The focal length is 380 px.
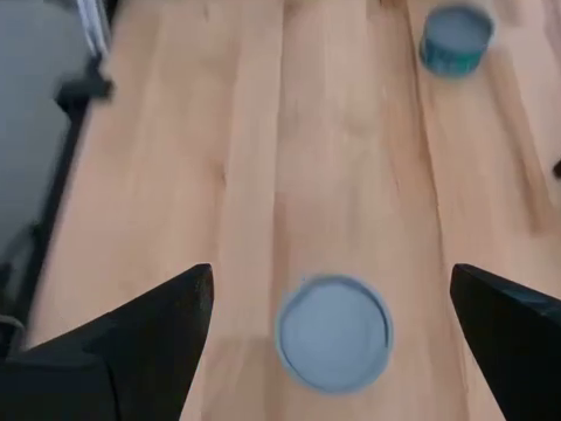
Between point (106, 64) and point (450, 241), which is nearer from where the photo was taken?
point (450, 241)

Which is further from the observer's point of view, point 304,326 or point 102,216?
point 102,216

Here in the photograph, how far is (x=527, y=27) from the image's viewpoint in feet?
1.245

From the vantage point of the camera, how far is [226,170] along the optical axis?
35.2cm

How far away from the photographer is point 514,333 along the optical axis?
78 mm

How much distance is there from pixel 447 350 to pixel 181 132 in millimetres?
300

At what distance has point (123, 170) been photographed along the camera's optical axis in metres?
0.366

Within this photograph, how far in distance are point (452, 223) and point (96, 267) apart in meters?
0.300

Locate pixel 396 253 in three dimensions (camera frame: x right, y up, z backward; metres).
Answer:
(0.094, -0.034, -0.301)

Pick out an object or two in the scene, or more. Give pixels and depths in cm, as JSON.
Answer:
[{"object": "flat teal tuna can", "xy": [456, 39], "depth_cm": 34.6}]

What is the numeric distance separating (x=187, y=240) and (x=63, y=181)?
141 millimetres

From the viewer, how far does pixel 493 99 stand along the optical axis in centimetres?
34.8

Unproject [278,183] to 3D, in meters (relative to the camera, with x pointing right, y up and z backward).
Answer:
(-0.001, 0.024, -0.340)

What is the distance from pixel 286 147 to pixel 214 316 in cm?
16.1

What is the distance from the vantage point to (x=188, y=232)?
1.086 feet

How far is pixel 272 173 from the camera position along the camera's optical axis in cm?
34.5

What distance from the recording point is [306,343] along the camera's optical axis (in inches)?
8.17

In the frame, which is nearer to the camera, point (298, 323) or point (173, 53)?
point (298, 323)
